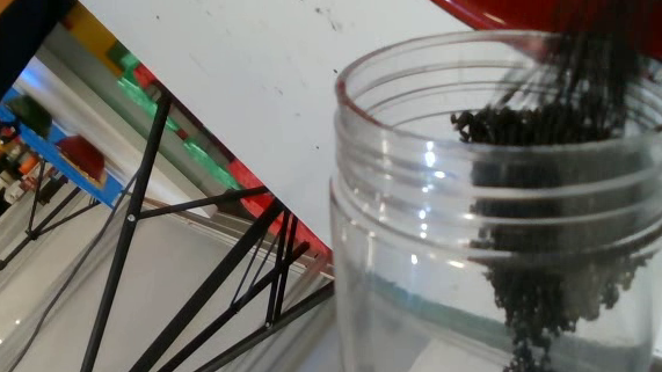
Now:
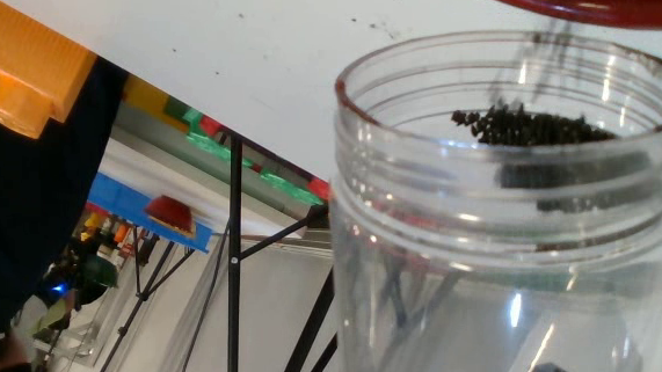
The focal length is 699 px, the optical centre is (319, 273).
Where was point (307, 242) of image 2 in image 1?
[213, 224]
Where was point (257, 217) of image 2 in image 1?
[171, 185]
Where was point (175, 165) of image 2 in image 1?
[99, 107]
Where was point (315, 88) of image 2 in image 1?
[251, 62]
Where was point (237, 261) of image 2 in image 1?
[133, 219]
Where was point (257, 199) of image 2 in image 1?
[175, 167]
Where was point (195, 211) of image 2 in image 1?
[109, 162]
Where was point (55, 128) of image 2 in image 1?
out of view
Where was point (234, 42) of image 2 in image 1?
out of view
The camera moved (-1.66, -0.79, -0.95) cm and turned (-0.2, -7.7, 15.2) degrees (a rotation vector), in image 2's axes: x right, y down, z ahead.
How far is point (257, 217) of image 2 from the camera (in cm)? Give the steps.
Same point in image 1: (171, 185)
Lens distortion: small
Without the rotation = (171, 185) rotated by (0.2, 7.7, -15.2) degrees = (248, 213)
Shift in x = 248 − 257 = -9 px, too small to triangulate
Estimated depth ≈ 136.9 cm
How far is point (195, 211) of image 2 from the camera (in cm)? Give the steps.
Same point in image 1: (109, 162)
Lens distortion: small
Without the rotation = (109, 162) rotated by (0.2, 7.7, -15.2) degrees = (186, 208)
Shift in x = 186 − 195 = -9 px, too small to triangulate
Estimated depth ≈ 186.8 cm
